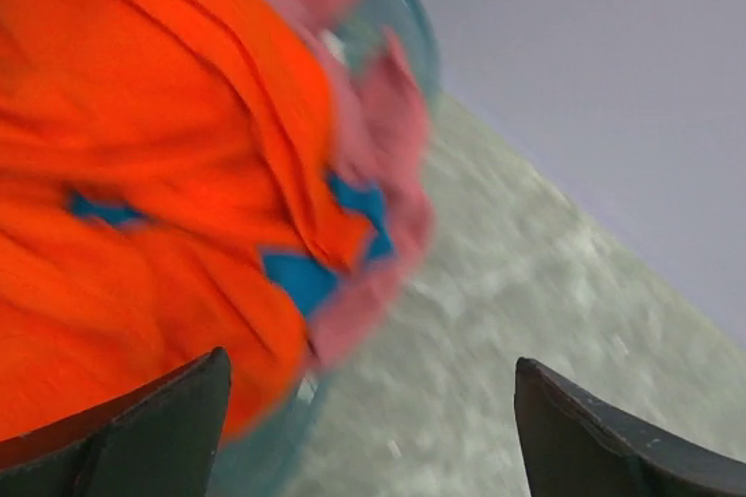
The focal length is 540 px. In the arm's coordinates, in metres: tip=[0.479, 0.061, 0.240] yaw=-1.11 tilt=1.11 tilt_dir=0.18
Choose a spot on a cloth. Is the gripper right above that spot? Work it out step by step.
Cloth: pixel (152, 91)
Where the gripper would land: (258, 372)
Offset right in the image ~ -0.056 m
Offset up in the image ~ 0.109 m
Image right, in the arm's axes = (cos(yaw), sin(yaw)) = (cos(-1.11), sin(-1.11)) = (0.445, -0.896)
Image up, in the arm's axes = (-sin(yaw), cos(yaw)) = (0.896, 0.445)
Move = offset right * image right + offset up * image up = -0.056 * (0.445, -0.896) + 0.109 * (0.896, 0.445) = (0.073, 0.099) m
Goal = tip + move = (0.479, 0.061) + (0.073, 0.099) = (0.552, 0.160) m
Length of the move = sqrt(0.073**2 + 0.099**2) = 0.123 m
Lined up (within 0.02 m)? 0.123 >= 0.02, so no
